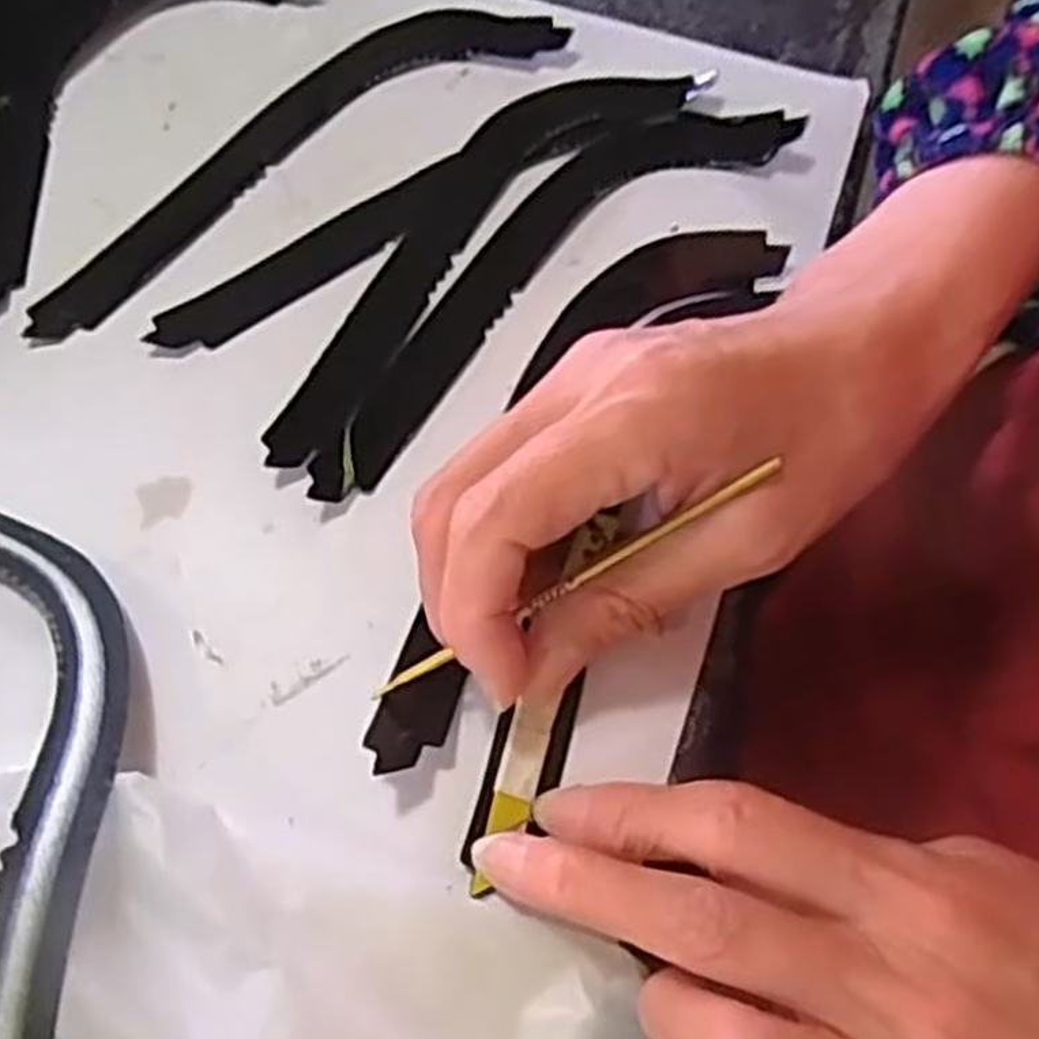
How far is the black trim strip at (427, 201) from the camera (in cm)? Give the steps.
Endpoints: (146, 341), (656, 78)
Physical size ≈ 18.3 cm
Size in pixels = sqrt((656 - 146)^2 + (341 - 78)^2) = 574 px
Focal length ≈ 1080 px
Depth = focal length * physical size / size in pixels = 1080 * 18.3 / 574 = 34.4 cm
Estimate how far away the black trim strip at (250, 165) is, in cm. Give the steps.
Endpoints: (23, 333), (549, 17)
Physical size ≈ 20.1 cm
Size in pixels = sqrt((549 - 23)^2 + (333 - 17)^2) = 614 px
Depth = focal length * physical size / size in pixels = 1080 * 20.1 / 614 = 35.4 cm
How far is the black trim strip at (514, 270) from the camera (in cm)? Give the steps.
Endpoints: (345, 486), (795, 117)
Physical size ≈ 17.7 cm
Size in pixels = sqrt((795 - 345)^2 + (486 - 117)^2) = 582 px
Depth = focal length * physical size / size in pixels = 1080 * 17.7 / 582 = 32.8 cm
